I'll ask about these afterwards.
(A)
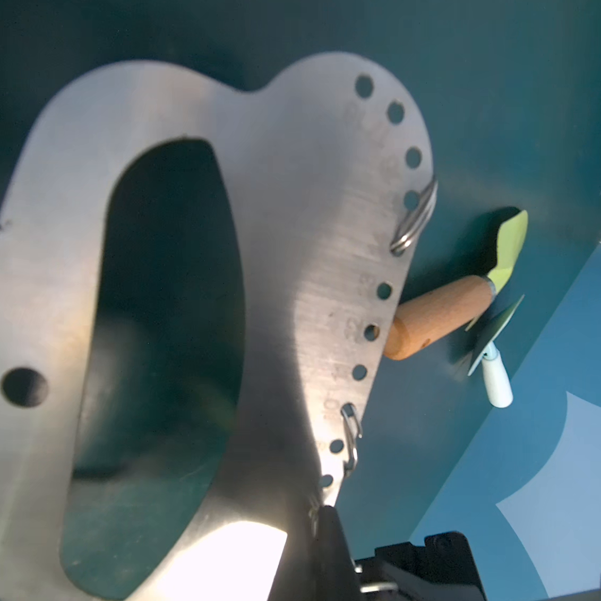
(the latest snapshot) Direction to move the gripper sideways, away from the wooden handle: left.
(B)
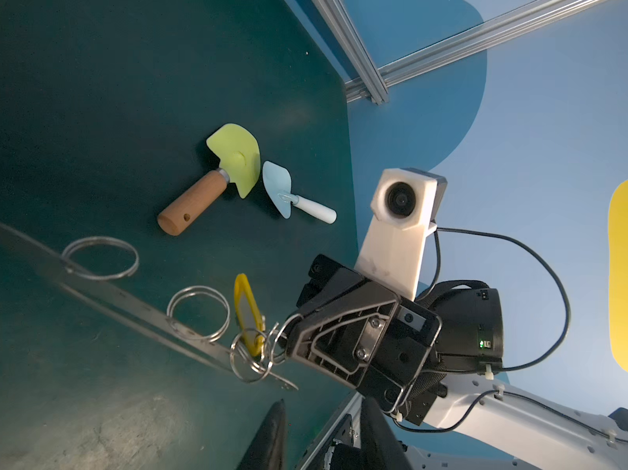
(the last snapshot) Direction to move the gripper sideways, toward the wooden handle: left.
